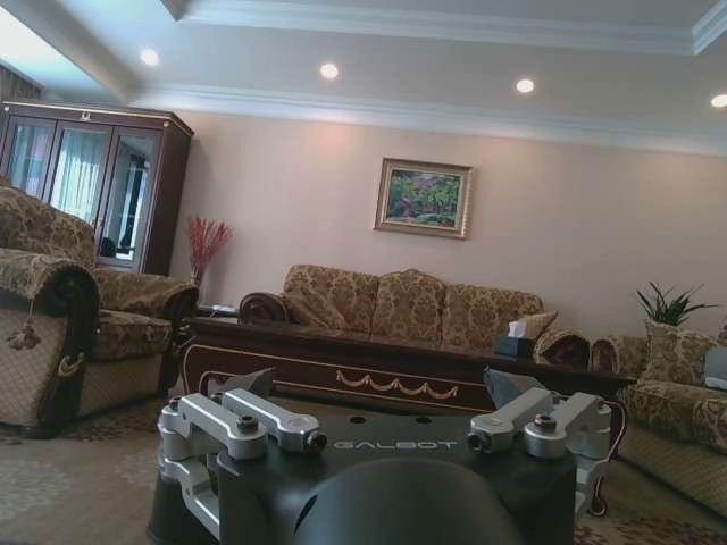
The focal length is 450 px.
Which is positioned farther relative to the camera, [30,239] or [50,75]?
[50,75]

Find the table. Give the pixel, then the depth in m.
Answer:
(375, 369), 1.663 m

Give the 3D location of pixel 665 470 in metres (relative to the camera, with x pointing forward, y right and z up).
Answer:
(1.946, 1.367, -0.866)

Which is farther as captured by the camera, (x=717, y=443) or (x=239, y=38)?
(x=239, y=38)

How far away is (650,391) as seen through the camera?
202.8 cm

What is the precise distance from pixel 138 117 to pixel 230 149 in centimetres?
78.3

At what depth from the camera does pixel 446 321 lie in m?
3.421

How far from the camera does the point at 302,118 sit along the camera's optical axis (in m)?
4.037

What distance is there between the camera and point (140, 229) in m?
3.634

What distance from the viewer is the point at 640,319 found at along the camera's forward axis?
11.686 feet

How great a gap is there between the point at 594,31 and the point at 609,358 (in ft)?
6.824

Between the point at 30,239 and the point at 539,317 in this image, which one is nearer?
the point at 30,239

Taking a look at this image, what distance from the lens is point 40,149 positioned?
3.789 m

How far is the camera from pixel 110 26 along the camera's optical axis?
131.55 inches

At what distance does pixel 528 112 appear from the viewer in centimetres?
380.2

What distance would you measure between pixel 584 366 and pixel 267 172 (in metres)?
2.963

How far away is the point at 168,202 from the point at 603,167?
147.59 inches

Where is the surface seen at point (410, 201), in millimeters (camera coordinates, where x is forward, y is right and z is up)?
(3863, 466, 644)
